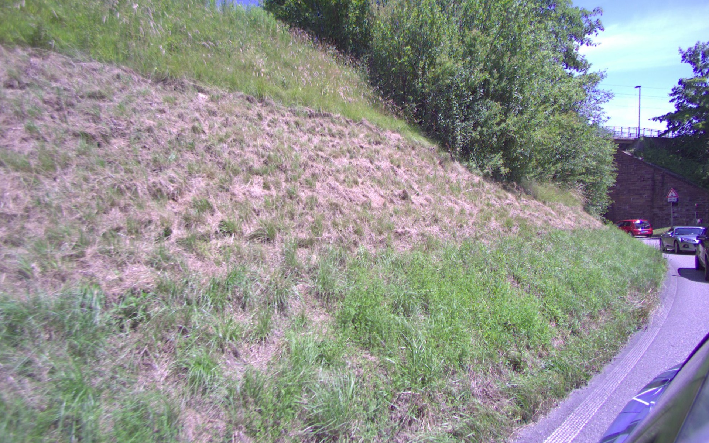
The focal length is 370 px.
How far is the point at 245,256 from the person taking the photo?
3.19 meters

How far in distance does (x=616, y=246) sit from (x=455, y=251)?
6653 mm

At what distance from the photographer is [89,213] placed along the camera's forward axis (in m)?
2.90

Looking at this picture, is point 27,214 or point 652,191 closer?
point 27,214

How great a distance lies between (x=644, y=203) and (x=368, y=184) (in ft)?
134

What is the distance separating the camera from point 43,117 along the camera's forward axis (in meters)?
3.74

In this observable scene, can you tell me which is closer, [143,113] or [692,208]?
[143,113]

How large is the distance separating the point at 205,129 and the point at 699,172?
43130mm

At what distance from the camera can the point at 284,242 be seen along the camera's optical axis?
3506 millimetres

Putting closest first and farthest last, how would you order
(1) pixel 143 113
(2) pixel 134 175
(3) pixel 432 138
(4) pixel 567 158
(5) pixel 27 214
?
(5) pixel 27 214, (2) pixel 134 175, (1) pixel 143 113, (3) pixel 432 138, (4) pixel 567 158

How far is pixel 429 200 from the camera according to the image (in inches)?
234

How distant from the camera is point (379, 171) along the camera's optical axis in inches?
249

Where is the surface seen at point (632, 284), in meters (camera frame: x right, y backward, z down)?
(4.98, -6.46, 1.14)

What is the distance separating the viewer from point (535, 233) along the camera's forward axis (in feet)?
22.2

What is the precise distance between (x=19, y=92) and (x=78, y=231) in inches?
96.6

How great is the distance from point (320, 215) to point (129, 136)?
2.24 meters

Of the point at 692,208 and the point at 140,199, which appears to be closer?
the point at 140,199

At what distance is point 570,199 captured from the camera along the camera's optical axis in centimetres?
1249

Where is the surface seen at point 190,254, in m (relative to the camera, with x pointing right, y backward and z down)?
(-1.31, -3.01, 0.30)

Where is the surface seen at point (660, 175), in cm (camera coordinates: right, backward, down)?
(2891, -3411, -378)

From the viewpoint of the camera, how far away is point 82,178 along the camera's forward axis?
124 inches

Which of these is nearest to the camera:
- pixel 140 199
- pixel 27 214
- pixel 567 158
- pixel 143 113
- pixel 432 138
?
pixel 27 214

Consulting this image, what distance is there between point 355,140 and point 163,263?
4.71 m
